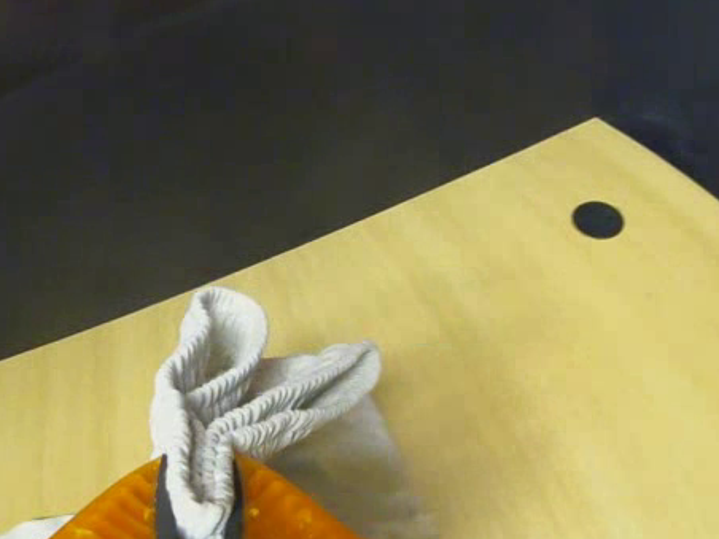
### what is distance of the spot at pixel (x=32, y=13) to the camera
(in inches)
I'd estimate 8.2 in.

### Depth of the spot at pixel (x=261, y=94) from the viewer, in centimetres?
Roughly 31.1 cm.

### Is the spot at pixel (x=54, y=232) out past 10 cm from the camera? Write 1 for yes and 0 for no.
1

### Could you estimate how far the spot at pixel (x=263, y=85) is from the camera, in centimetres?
Approximately 30.6 cm.

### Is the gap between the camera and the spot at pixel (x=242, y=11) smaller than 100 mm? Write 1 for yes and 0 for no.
0

